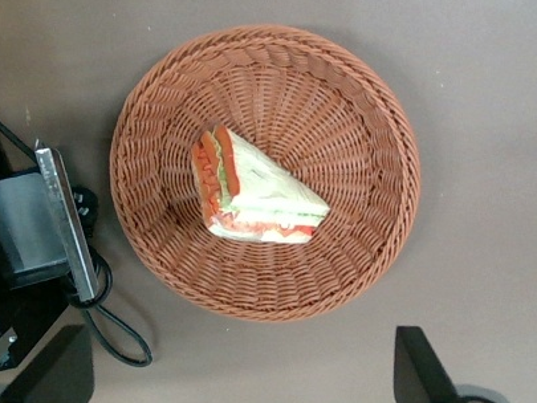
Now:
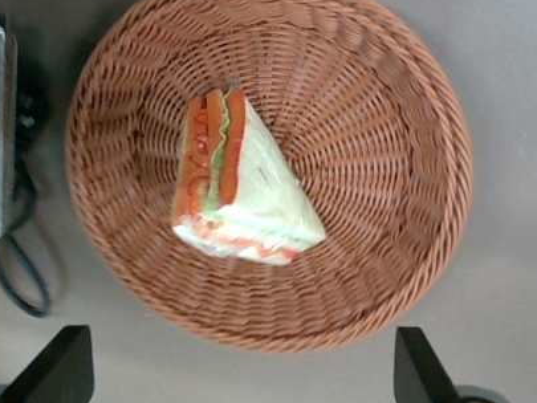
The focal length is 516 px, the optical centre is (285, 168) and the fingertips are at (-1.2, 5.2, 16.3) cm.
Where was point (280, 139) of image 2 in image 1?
[265, 149]
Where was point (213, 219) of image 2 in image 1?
[231, 210]
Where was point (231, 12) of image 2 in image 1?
[194, 75]
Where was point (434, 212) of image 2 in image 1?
[394, 154]
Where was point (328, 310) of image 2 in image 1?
[354, 261]
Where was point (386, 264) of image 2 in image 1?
[381, 208]
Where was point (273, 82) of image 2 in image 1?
[243, 111]
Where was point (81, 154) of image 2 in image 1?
[130, 216]
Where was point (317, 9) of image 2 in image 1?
[248, 48]
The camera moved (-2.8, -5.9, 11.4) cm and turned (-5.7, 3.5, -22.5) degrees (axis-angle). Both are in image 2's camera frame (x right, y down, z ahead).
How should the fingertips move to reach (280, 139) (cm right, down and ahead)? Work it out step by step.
In image 1: (265, 149)
Lens distortion: small
Corrected for the turn = (265, 149) rotated by (5.7, -3.5, 22.5) degrees = (253, 86)
Shift in y = 86 − 139 = -53 px
Pixels from centre = 86 − 168 = -82 px
Depth = (focal length × move down − pixels from centre × move ahead) ÷ shift = (516 × (-5.9) − (-82) × 11.4) ÷ (-53) = (-3044.4 − (-934.8)) ÷ (-53) = -2109.6 ÷ (-53) = 39.8 cm
Right of the camera = (x − centre x) × depth ÷ focal length = (280 − 285) × 39.8 ÷ 516 = -0.4 cm
Down from the camera = (y − centre y) × depth ÷ focal length = (139 − 168) × 39.8 ÷ 516 = -2.2 cm
Offset = (right, down, depth) − fingertips = (-0.4, -2.2, 39.8) − (-1.2, 5.2, 16.3) = (0.8, -7.4, 23.5) cm
Is that point where the fingertips would close? no
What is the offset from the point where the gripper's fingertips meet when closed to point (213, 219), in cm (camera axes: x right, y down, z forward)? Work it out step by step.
In image 1: (231, 210)
Lens distortion: small
Corrected for the turn = (231, 210) rotated by (5.7, -3.5, 22.5) degrees = (198, 130)
Shift in y = 130 − 219 = -89 px
Pixels from centre = 130 − 168 = -38 px
Depth = (focal length × move down − pixels from centre × move ahead) ÷ shift = (516 × (-5.9) − (-38) × 11.4) ÷ (-89) = (-3044.4 − (-433.2)) ÷ (-89) = -2611.2 ÷ (-89) = 29.3 cm
Right of the camera = (x − centre x) × depth ÷ focal length = (213 − 285) × 29.3 ÷ 516 = -4.1 cm
Down from the camera = (y − centre y) × depth ÷ focal length = (219 − 168) × 29.3 ÷ 516 = 2.9 cm
Offset = (right, down, depth) − fingertips = (-4.1, 2.9, 29.3) − (-1.2, 5.2, 16.3) = (-2.9, -2.3, 13.0) cm
Is that point where the fingertips would close? no
